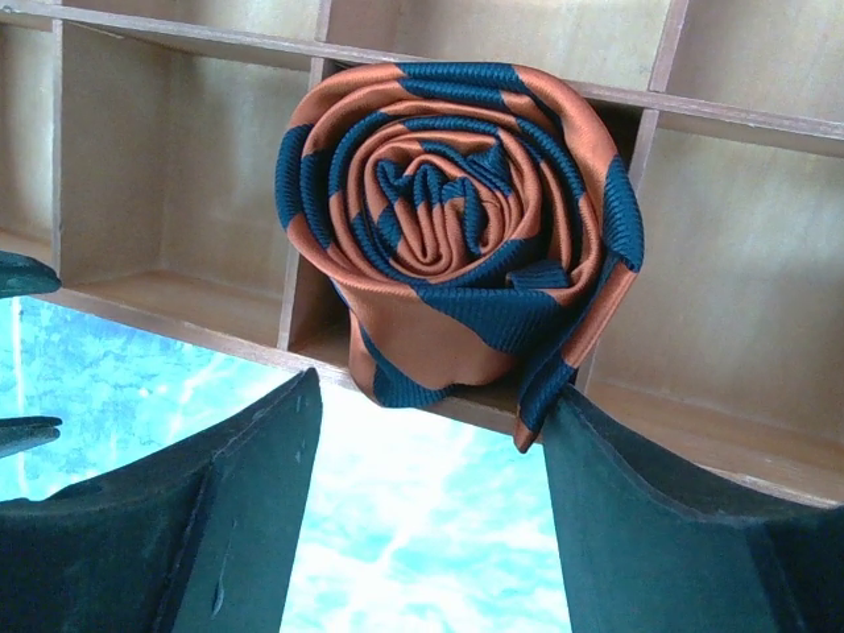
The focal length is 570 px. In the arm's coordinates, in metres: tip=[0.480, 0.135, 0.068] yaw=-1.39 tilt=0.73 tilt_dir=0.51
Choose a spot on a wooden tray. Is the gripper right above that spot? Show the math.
Wooden tray: pixel (795, 359)
Going straight down, the gripper lands at: (428, 385)
Error right in the picture: about 0.100 m
Error up in the picture: about 0.000 m
Picture right, in the arm's axes = (cos(yaw), sin(yaw)) = (cos(-1.39), sin(-1.39)) = (0.180, -0.984)
Picture up, in the arm's axes = (-sin(yaw), cos(yaw)) = (0.984, 0.180)
Move = error right * picture right + error up * picture up = 0.100 * (0.180, -0.984) + 0.000 * (0.984, 0.180) = (0.018, -0.098) m
Goal = tip + move = (0.480, 0.135) + (0.018, -0.098) = (0.498, 0.037) m
Distance to move = sqrt(0.018^2 + (-0.098)^2) = 0.100 m
Lined up (within 0.02 m)? 0.100 >= 0.02, so no
